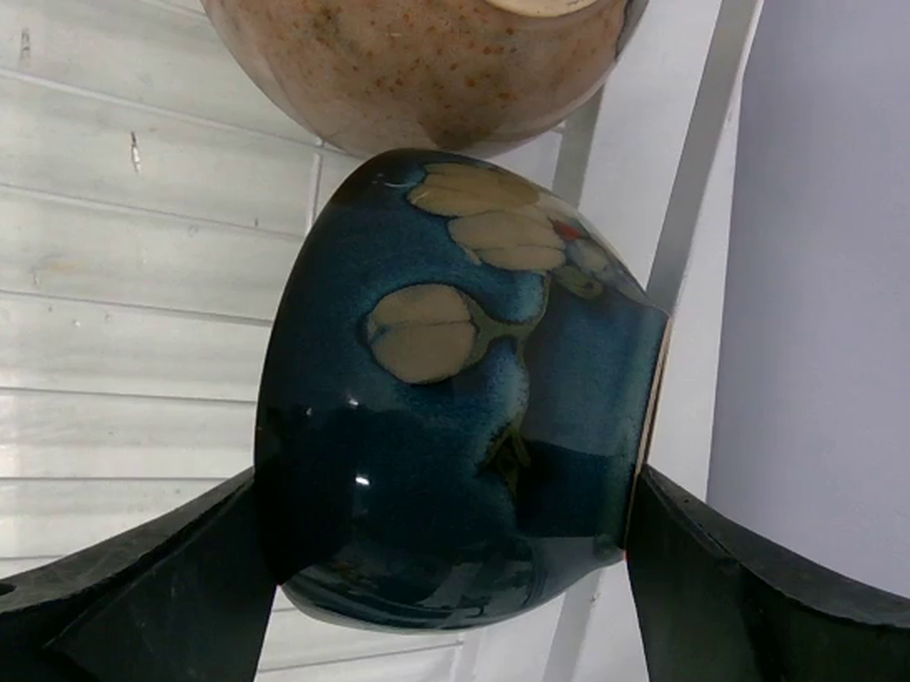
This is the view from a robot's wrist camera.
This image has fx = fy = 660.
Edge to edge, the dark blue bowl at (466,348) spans 7.6 centimetres.
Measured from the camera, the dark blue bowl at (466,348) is 11.8 centimetres away.
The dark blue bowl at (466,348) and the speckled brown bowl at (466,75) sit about 7.4 centimetres from each other.
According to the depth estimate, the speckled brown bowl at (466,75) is 15.2 centimetres from the camera.
